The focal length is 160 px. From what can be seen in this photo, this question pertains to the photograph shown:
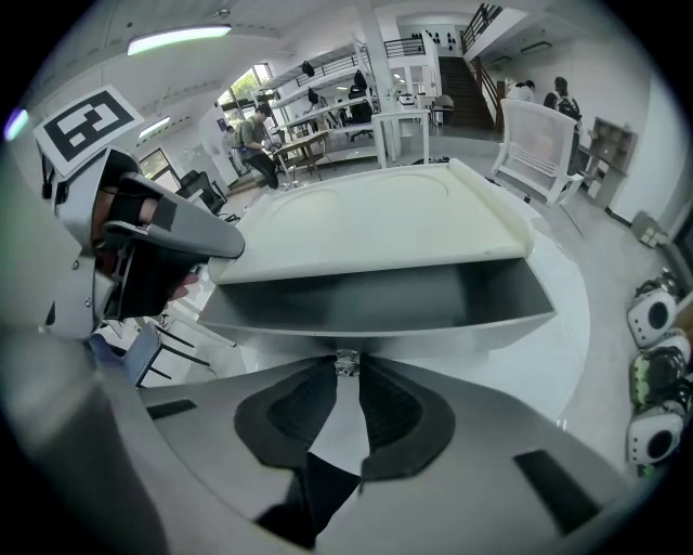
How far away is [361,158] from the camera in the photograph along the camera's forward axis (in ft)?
8.546

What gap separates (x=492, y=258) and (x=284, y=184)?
338.7 centimetres

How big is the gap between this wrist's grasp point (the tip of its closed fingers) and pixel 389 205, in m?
0.116

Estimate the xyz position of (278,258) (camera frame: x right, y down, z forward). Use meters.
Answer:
(-0.050, -0.012, 0.111)

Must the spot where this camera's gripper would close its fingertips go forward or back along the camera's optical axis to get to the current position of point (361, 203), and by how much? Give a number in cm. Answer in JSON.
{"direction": "forward", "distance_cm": 2.5}

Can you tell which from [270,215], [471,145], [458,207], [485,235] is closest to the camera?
[485,235]

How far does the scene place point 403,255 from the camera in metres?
0.086

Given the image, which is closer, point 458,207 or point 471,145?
point 458,207

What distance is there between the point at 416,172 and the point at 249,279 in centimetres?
18.9

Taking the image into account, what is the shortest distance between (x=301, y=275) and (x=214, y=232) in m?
0.078

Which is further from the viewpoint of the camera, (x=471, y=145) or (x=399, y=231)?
(x=471, y=145)

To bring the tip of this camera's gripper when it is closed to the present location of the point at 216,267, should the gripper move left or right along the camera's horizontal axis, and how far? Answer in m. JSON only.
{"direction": "left", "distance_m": 0.109}

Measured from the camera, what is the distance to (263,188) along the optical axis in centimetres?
306.8

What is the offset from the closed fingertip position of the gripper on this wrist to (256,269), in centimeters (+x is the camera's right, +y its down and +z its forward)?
(-6.1, -5.8, 0.4)

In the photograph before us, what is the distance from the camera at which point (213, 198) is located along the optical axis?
1933mm

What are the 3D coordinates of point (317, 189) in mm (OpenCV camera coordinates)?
(-38, -103, 180)

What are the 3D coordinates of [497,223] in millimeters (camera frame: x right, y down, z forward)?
(97, -34, 83)

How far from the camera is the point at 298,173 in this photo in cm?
295.4

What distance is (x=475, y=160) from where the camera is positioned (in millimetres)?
1792

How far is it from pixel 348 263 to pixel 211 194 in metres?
3.014

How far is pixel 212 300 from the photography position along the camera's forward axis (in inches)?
5.18

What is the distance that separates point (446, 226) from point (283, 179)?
149.14 inches

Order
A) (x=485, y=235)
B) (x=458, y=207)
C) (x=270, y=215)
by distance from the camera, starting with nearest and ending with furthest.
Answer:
1. (x=485, y=235)
2. (x=458, y=207)
3. (x=270, y=215)

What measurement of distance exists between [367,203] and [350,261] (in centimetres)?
6.6

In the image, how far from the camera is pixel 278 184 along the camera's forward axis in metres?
2.796

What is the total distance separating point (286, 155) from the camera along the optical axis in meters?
2.833

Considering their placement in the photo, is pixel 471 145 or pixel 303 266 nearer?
pixel 303 266
